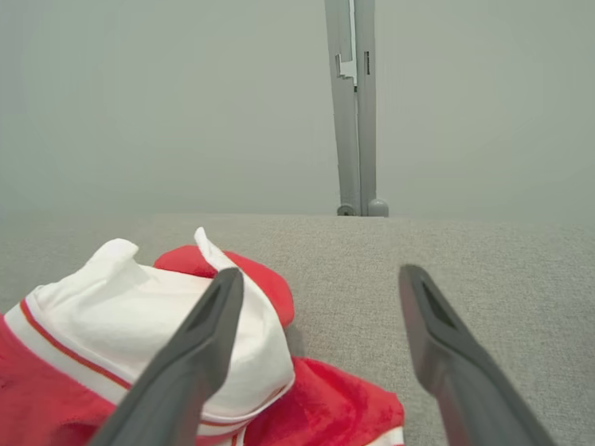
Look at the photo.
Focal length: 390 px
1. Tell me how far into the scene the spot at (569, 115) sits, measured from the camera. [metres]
about 0.603 m
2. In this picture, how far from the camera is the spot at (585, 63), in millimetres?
about 567 mm
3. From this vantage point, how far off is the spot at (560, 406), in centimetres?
about 21.2 cm
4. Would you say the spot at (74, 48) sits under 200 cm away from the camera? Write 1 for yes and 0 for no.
1
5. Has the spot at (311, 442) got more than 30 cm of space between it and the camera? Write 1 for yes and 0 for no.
0
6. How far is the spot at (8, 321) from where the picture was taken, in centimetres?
about 18.6 cm
